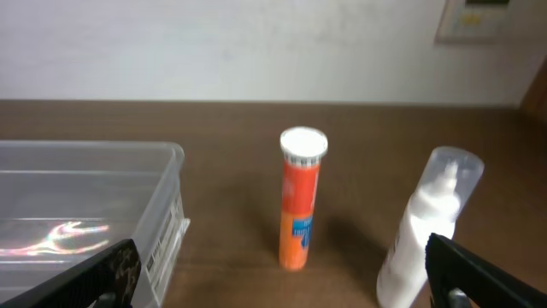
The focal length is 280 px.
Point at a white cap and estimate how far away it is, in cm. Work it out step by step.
Location: (304, 144)
Endpoints: (281, 146), (326, 146)
Apparent span = 326 − 281 = 45 px
True span ≈ 3.2 cm
Distance = focal length × true span / apparent span = 280 × 3.2 / 45 = 19.9 cm
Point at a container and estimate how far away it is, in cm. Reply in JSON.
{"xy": [90, 192], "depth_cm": 29.0}
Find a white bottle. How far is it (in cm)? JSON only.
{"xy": [453, 172], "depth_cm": 17.6}
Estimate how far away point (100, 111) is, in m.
0.553
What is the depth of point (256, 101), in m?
0.607
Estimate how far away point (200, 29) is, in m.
0.535
